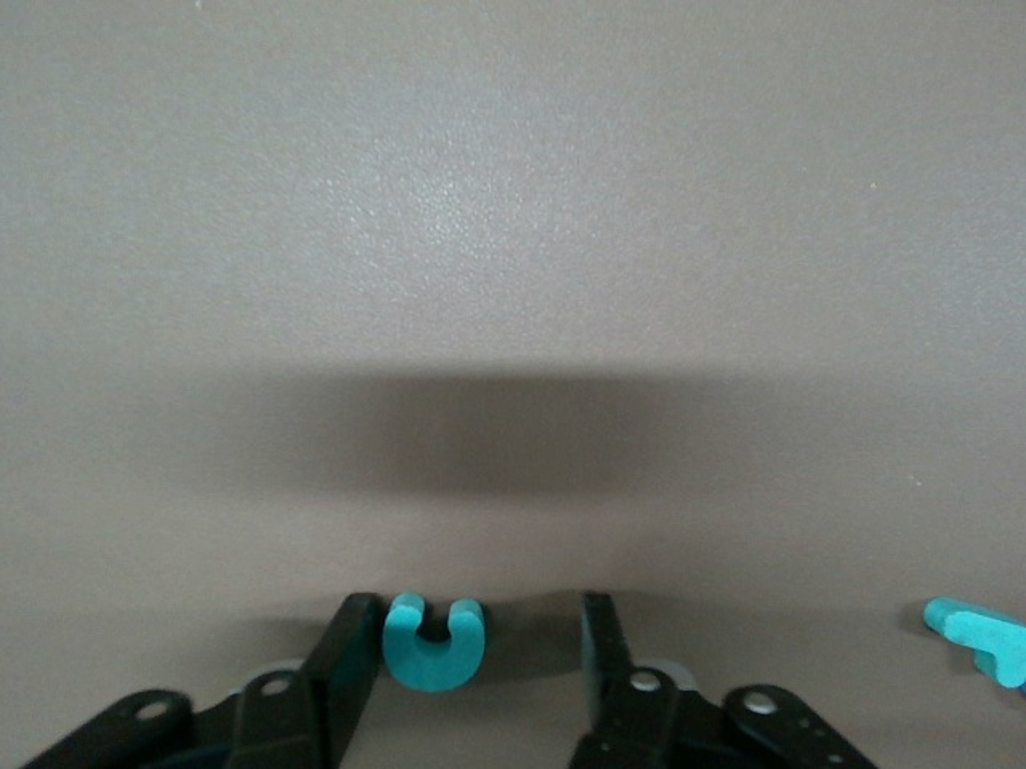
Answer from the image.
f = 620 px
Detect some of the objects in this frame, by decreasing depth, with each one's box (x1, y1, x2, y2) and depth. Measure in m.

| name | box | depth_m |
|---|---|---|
| teal plastic piece | [923, 598, 1026, 687] | 0.154 |
| teal plastic piece | [382, 593, 486, 692] | 0.151 |

